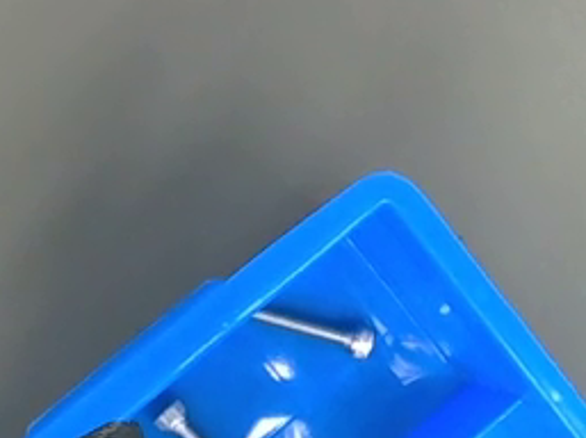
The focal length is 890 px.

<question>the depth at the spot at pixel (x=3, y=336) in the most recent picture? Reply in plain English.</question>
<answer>About 33 centimeters from the camera.</answer>
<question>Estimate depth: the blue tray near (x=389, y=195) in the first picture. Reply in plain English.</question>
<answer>Somewhere near 27 centimeters.</answer>
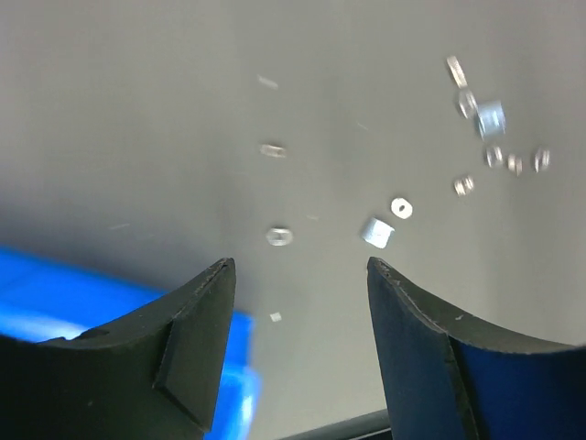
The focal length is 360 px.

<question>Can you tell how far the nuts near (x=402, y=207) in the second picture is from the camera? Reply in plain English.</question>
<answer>Depth: 29 centimeters.</answer>
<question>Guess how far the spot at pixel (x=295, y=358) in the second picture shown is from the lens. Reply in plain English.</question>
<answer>The depth is 31 centimeters.</answer>
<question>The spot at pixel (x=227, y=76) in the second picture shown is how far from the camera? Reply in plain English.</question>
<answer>Looks like 26 centimeters.</answer>
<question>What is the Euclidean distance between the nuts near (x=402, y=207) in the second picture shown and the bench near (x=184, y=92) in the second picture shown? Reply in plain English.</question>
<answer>Close to 19 centimeters.</answer>
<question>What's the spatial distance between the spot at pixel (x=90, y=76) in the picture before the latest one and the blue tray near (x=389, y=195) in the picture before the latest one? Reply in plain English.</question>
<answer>~14 centimeters</answer>
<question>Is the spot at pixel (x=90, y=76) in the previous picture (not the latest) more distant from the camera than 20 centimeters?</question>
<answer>yes</answer>
